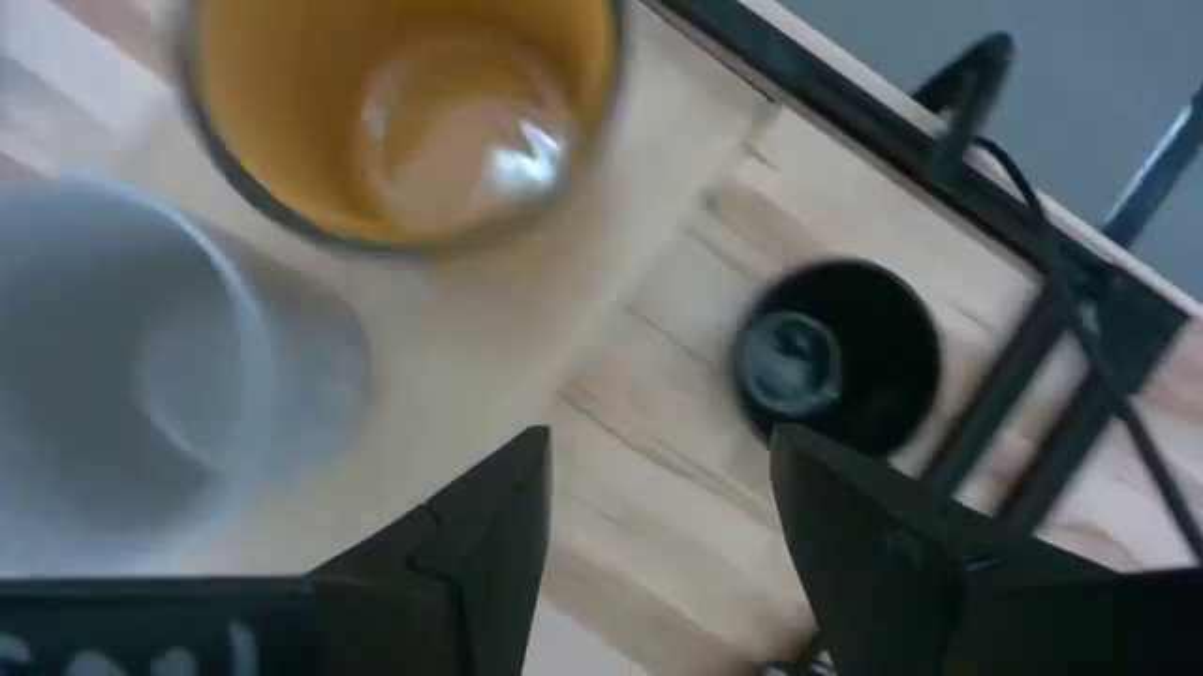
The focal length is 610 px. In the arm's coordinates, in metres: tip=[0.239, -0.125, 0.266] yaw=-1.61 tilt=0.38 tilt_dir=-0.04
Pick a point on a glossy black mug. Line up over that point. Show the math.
Glossy black mug: at (839, 357)
Going straight down, the gripper lands at: (620, 381)
Error right in the image ≈ 0.140 m
Error up in the image ≈ 0.015 m
Image right, in the arm's axes = (cos(yaw), sin(yaw)) = (cos(-1.61), sin(-1.61)) = (-0.039, -0.999)
Image up, in the arm's axes = (-sin(yaw), cos(yaw)) = (0.999, -0.039)
Move = error right * image right + error up * image up = 0.140 * (-0.039, -0.999) + 0.015 * (0.999, -0.039) = (0.010, -0.140) m
New position = tip + move = (0.239, -0.125) + (0.010, -0.140) = (0.249, -0.265) m
Length of the move = sqrt(0.010^2 + (-0.140)^2) = 0.140 m
Lined up before the move (within 0.02 m)? 0.140 >= 0.02, so no
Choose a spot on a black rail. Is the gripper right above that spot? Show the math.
Black rail: at (1012, 368)
Going straight down, the gripper lands at: (620, 381)
Error right in the image ≈ 0.249 m
Error up in the image ≈ 0.009 m
Image right, in the arm's axes = (cos(yaw), sin(yaw)) = (cos(-1.61), sin(-1.61)) = (-0.039, -0.999)
Image up, in the arm's axes = (-sin(yaw), cos(yaw)) = (0.999, -0.039)
Move = error right * image right + error up * image up = 0.249 * (-0.039, -0.999) + 0.009 * (0.999, -0.039) = (-0.001, -0.249) m
New position = tip + move = (0.239, -0.125) + (-0.001, -0.249) = (0.238, -0.374) m
Length of the move = sqrt((-0.001)^2 + (-0.249)^2) = 0.249 m
Lined up (within 0.02 m)? 0.249 >= 0.02, so no
